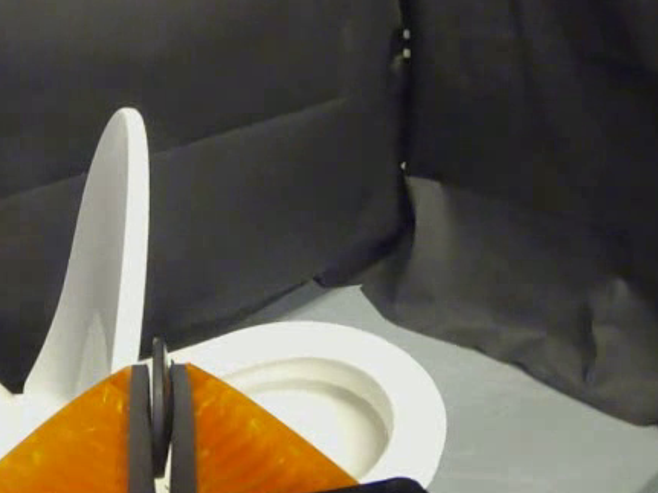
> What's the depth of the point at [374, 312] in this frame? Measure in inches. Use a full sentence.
Seen from the camera, the point at [374, 312] lies at a depth of 49.5 in.
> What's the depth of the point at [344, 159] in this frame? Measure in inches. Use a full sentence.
Seen from the camera, the point at [344, 159] lies at a depth of 37.2 in.
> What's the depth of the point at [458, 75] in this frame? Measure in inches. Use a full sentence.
Seen from the camera, the point at [458, 75] lies at a depth of 35.9 in.
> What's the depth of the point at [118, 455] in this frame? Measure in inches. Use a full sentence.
Seen from the camera, the point at [118, 455] lies at a depth of 3.8 in.
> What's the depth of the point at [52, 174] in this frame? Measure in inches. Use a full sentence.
Seen from the camera, the point at [52, 174] lies at a depth of 25.5 in.
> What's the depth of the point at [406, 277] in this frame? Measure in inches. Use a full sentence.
Seen from the camera, the point at [406, 277] lies at a depth of 49.1 in.
